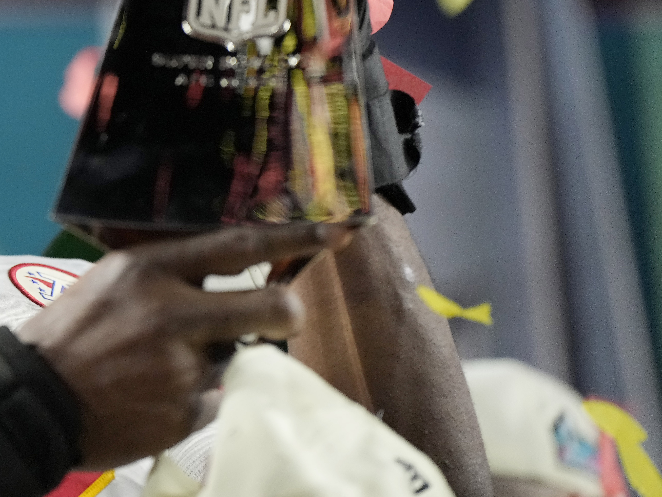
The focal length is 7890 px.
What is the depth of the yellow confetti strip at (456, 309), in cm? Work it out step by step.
Endpoints: (417, 295), (492, 315)
Physical size ≈ 4.3 cm
Size in pixels = √((492 − 417)² + (315 − 295)²) = 78 px
Distance = focal length × physical size / size in pixels = 7890 × 4.3 / 78 = 435.0 cm
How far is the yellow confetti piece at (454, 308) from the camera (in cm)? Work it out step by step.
Endpoints: (419, 297), (492, 317)
Physical size ≈ 4.3 cm
Size in pixels = √((492 − 419)² + (317 − 297)²) = 76 px
Distance = focal length × physical size / size in pixels = 7890 × 4.3 / 76 = 446.4 cm
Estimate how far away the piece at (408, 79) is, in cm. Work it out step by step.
Endpoints: (380, 59), (430, 88)
Physical size ≈ 3.5 cm
Size in pixels = √((430 − 380)² + (88 − 59)²) = 58 px
Distance = focal length × physical size / size in pixels = 7890 × 3.5 / 58 = 476.1 cm
